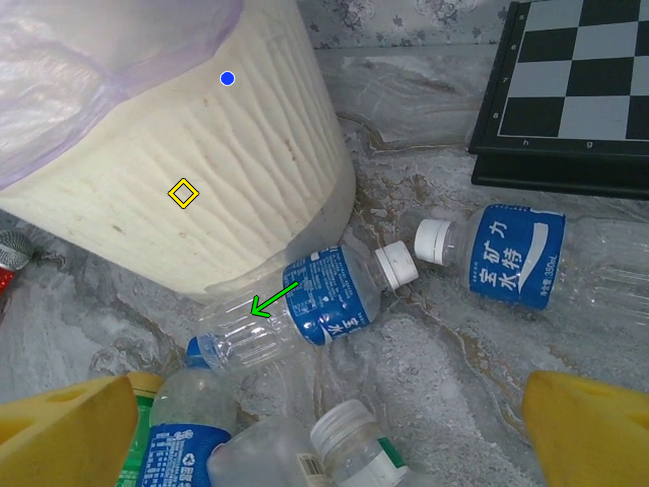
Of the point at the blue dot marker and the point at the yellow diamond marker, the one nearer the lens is the point at the blue dot marker.
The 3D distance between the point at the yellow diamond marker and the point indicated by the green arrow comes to 10 cm.
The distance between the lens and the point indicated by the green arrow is 27 cm.
